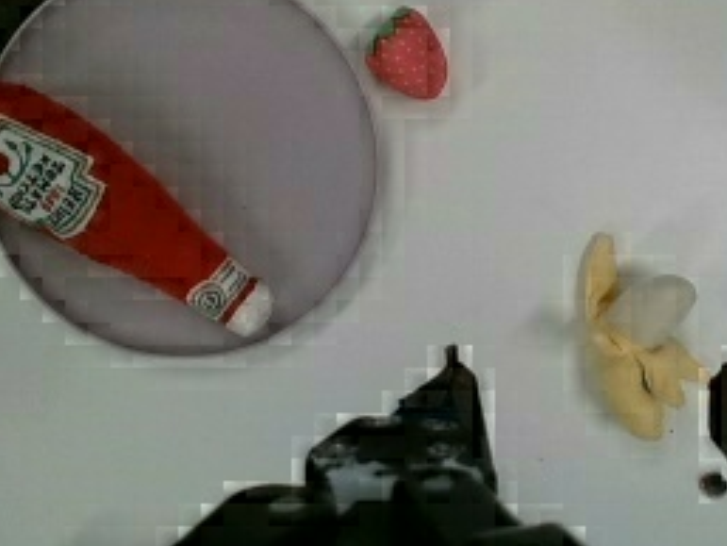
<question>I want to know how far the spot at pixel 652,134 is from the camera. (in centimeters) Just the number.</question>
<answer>53.9</answer>
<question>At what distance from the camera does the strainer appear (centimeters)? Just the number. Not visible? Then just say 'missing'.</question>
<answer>missing</answer>
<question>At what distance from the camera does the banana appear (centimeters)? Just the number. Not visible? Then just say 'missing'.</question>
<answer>52.9</answer>
